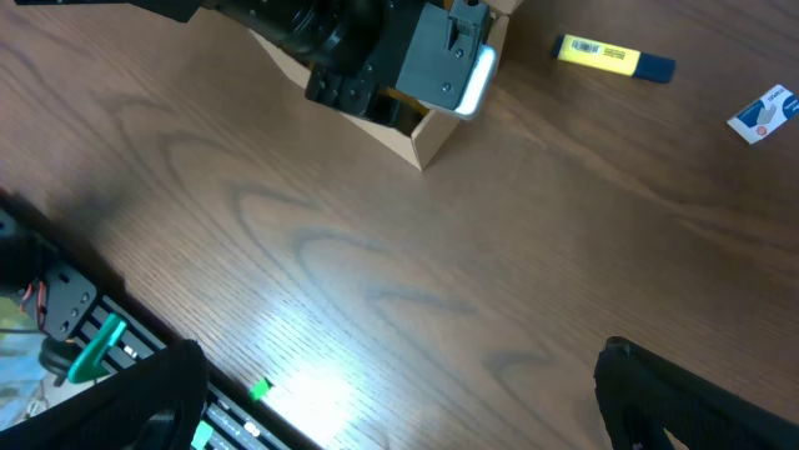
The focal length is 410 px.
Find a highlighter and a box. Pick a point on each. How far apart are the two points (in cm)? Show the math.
Highlighter: pixel (578, 50), depth ≈ 41.0 cm
Box: pixel (417, 145), depth ≈ 35.6 cm
Difference in the image plane ≈ 19.9 cm
Depth difference = 41.0 − 35.6 = 5.4 cm
Total distance = √(difference in the image plane² + depth difference²) = √(19.9² + 5.4²) = 20.6 cm
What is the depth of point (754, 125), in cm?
37.8
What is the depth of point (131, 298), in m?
0.454
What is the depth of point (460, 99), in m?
0.234
